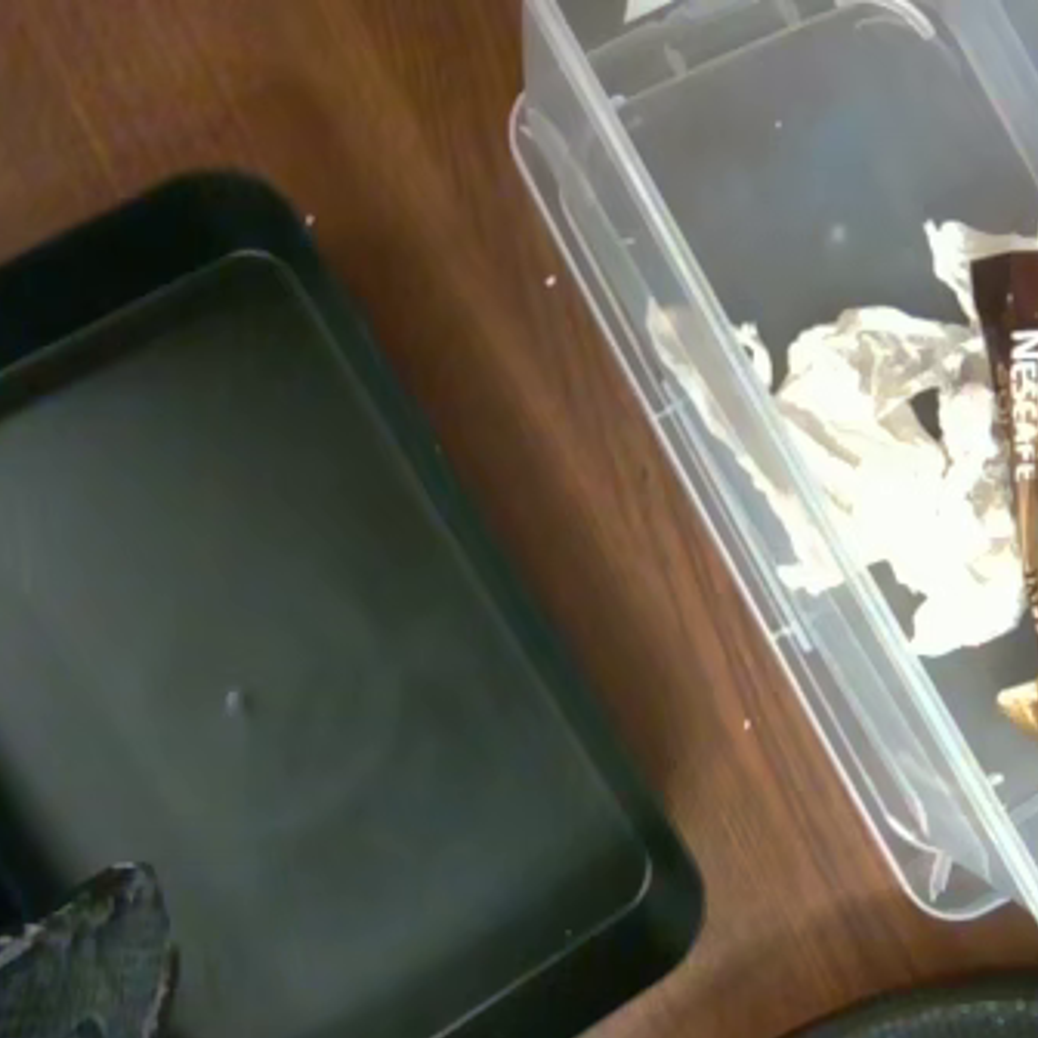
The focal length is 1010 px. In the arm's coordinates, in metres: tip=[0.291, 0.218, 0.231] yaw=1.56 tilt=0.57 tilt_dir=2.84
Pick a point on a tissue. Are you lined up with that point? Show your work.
Tissue: at (866, 406)
Going straight down, the gripper lands at: (531, 725)
Error right in the picture ≈ 0.109 m
Error up in the picture ≈ 0.107 m
Picture right, in the arm's axes = (cos(yaw), sin(yaw)) = (cos(1.56), sin(1.56)) = (0.011, 1.000)
Picture up, in the arm's axes = (-sin(yaw), cos(yaw)) = (-1.000, 0.011)
Move = error right × picture right + error up × picture up = 0.109 × (0.011, 1.000) + 0.107 × (-1.000, 0.011) = (-0.106, 0.110) m
Target = tip + move = (0.291, 0.218) + (-0.106, 0.110) = (0.185, 0.328) m
Length of the move = √((-0.106)² + 0.110²) = 0.153 m
Lined up (within 0.02 m)? 0.153 ≥ 0.02, so no
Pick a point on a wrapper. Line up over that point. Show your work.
Wrapper: at (1036, 526)
Going straight down, the gripper lands at: (531, 725)
Error right in the picture ≈ 0.162 m
Error up in the picture ≈ 0.066 m
Picture right, in the arm's axes = (cos(yaw), sin(yaw)) = (cos(1.56), sin(1.56)) = (0.011, 1.000)
Picture up, in the arm's axes = (-sin(yaw), cos(yaw)) = (-1.000, 0.011)
Move = error right × picture right + error up × picture up = 0.162 × (0.011, 1.000) + 0.066 × (-1.000, 0.011) = (-0.064, 0.163) m
Target = tip + move = (0.291, 0.218) + (-0.064, 0.163) = (0.227, 0.381) m
Length of the move = √((-0.064)² + 0.163²) = 0.175 m
Lined up before moving (within 0.02 m)? 0.175 ≥ 0.02, so no
